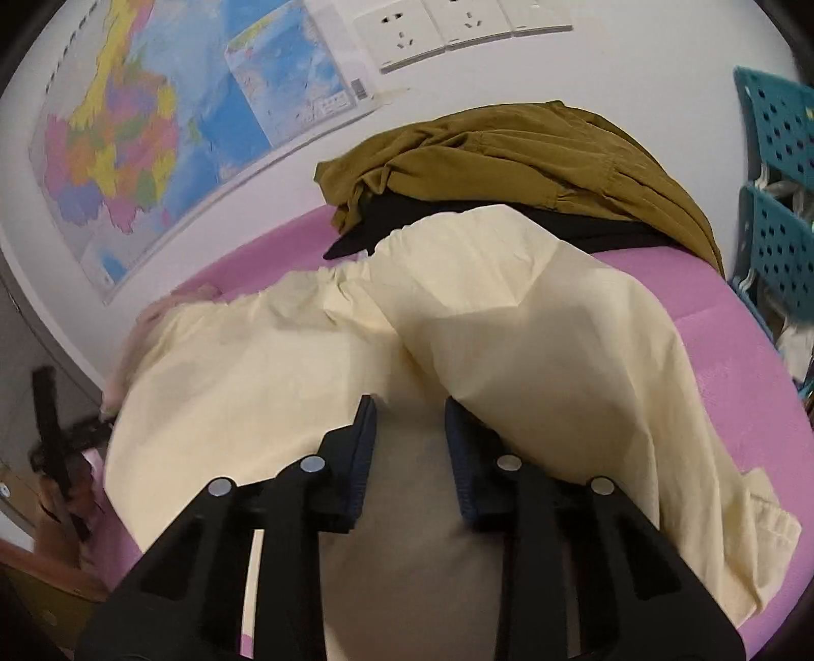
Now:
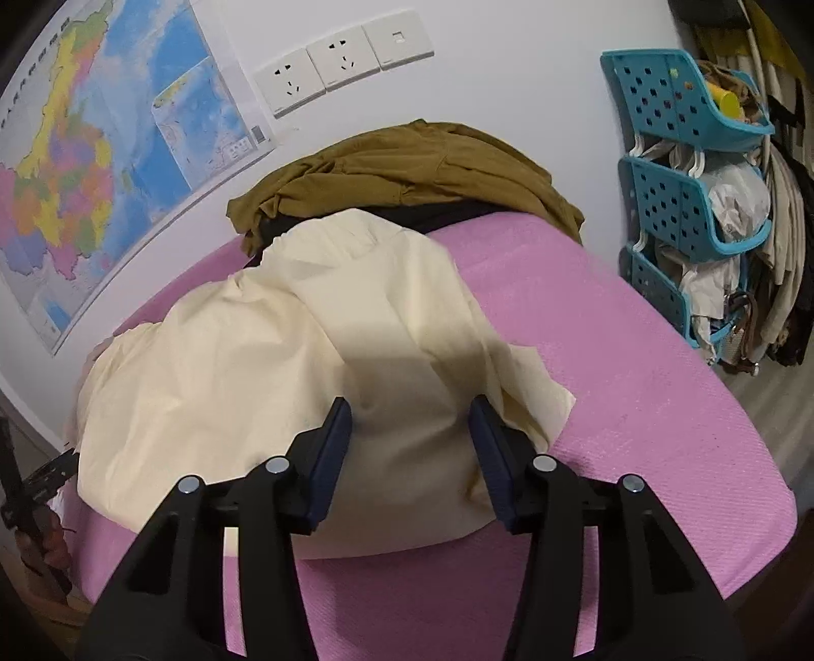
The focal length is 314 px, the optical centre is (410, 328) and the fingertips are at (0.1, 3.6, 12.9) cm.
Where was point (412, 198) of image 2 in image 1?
[569, 204]
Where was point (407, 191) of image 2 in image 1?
[565, 194]
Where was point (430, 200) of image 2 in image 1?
[591, 213]
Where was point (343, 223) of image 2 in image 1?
[490, 224]
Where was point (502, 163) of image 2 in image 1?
[671, 184]
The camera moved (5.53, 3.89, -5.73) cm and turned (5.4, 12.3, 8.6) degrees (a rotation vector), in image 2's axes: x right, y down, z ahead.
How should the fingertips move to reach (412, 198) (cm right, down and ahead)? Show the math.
Match in image 1: (569, 204)
Lens distortion: too large to triangulate
Estimated depth ~ 27.1 cm
Right of the camera ~ 0.2 cm
Down from the camera ~ -11.9 cm
From the fingertips = (right, down, depth) - fingertips = (0.2, -11.9, 27.1) - (0.1, 3.6, 12.9) = (0.1, -15.5, 14.2) cm
Between the fingers? no
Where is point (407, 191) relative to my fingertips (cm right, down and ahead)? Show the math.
Match in image 1: (565, 194)
Lens distortion: too large to triangulate
Estimated depth ~ 27.0 cm
Right of the camera ~ -0.3 cm
Down from the camera ~ -12.6 cm
From the fingertips = (right, down, depth) - fingertips = (-0.3, -12.6, 27.0) - (0.1, 3.6, 12.9) = (-0.4, -16.2, 14.1) cm
Between the fingers? no
